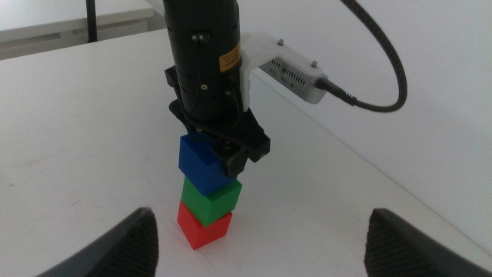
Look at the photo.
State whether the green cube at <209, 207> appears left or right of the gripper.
Left
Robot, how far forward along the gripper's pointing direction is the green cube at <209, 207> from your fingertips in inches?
9.7 in
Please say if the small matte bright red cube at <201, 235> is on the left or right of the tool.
Left
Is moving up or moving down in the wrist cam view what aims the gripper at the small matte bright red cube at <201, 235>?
Down
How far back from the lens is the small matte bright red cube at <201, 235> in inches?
17.4 in
